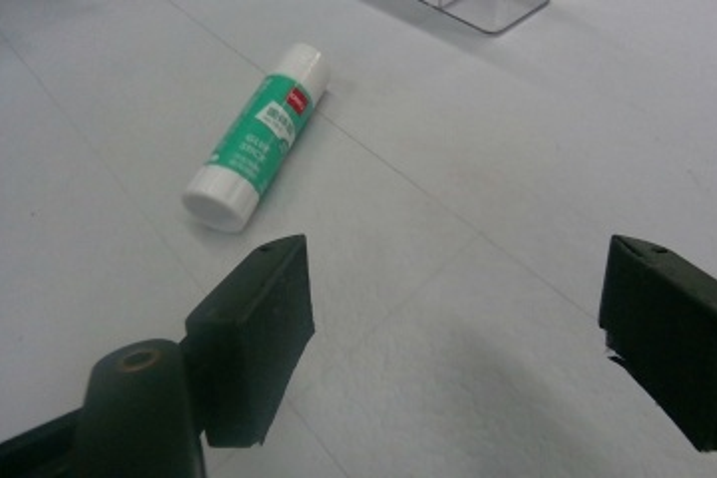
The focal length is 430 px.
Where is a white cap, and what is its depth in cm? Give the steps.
Position in the image: (220, 198)
Opposite edges: (192, 180), (248, 217)
Size in pixels = √((248 - 192)² + (217 - 180)²) = 67 px
Physical size ≈ 2.4 cm
Distance from the camera = focal length · physical size / size in pixels = 430 · 2.4 / 67 = 15.4 cm
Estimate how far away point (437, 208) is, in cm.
18.3
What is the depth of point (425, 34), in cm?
25.2
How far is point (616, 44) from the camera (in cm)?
24.0
